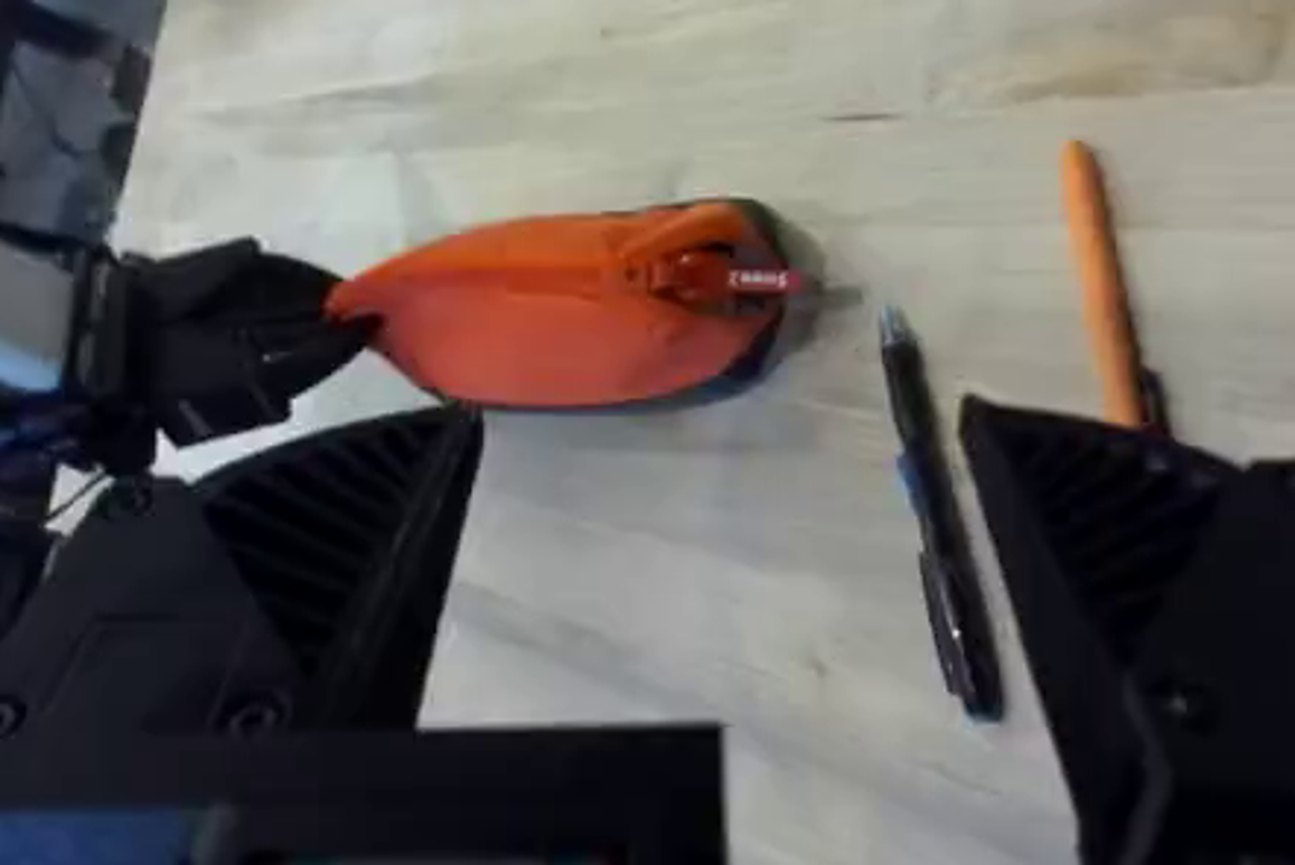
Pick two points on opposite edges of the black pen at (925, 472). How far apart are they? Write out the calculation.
Real span ≈ 14.6 cm
Edges: (888, 306), (982, 721)
Span in pixels = √((982 − 888)² + (721 − 306)²) = 426 px
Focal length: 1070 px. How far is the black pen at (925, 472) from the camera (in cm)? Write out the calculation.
Distance from the camera = focal length × real span / span in pixels = 1070 × 14.6 / 426 = 36.7 cm
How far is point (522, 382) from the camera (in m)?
0.461
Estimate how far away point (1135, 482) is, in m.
0.147
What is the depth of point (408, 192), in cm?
64.2
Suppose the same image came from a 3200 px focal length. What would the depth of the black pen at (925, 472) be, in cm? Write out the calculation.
Distance from the camera = focal length × real span / span in pixels = 3200 × 14.6 / 426 = 109.7 cm
